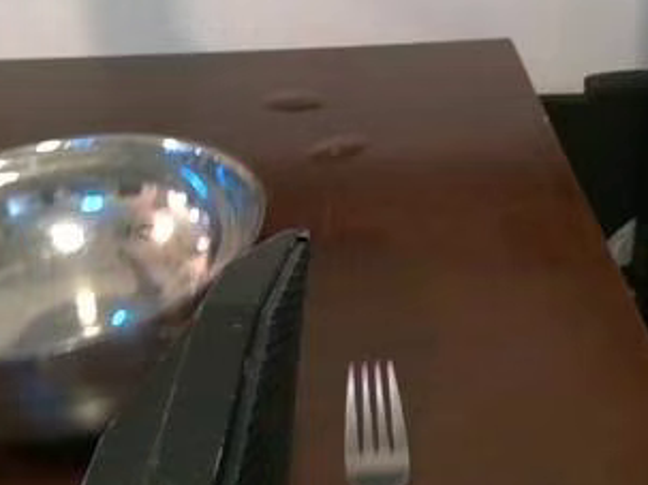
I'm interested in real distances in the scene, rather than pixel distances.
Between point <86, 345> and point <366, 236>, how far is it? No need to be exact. Close to 0.19 m.
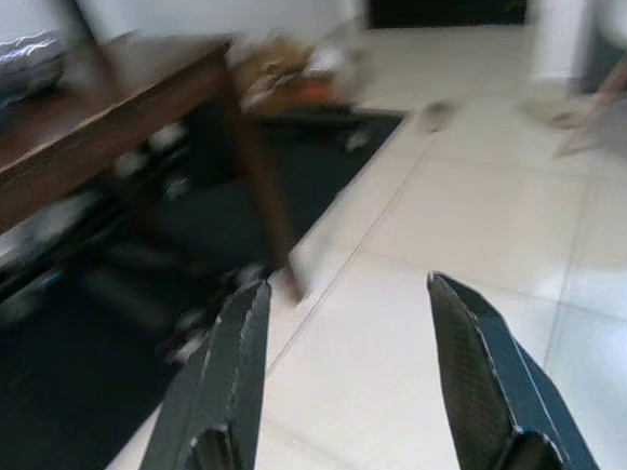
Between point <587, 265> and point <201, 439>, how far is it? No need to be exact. Close to 1.19 m.
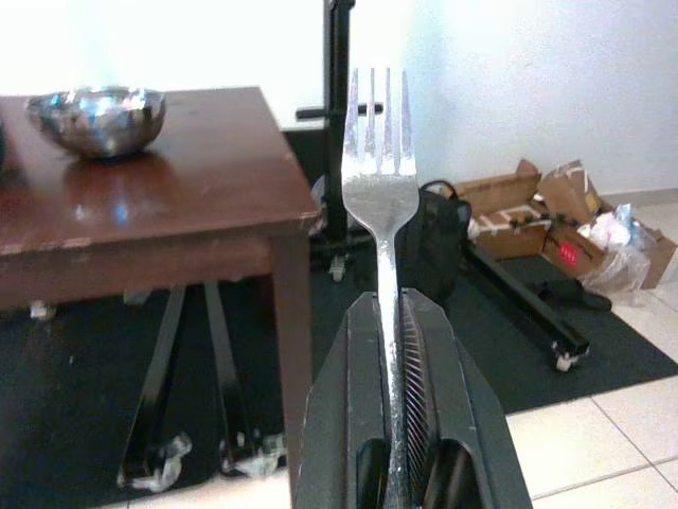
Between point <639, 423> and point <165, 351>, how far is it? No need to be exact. Close to 1.07 m.
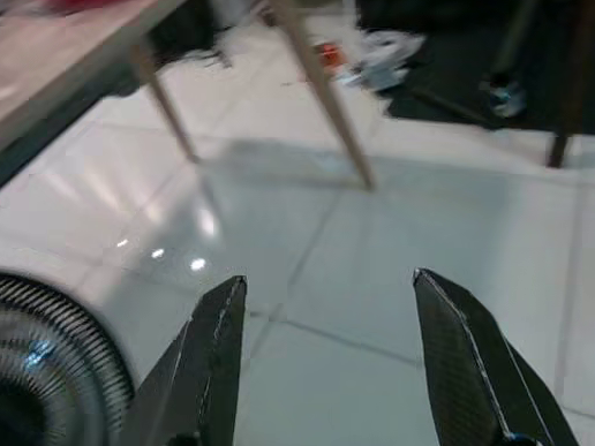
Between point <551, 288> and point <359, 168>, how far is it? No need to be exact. Close to 0.48 m.
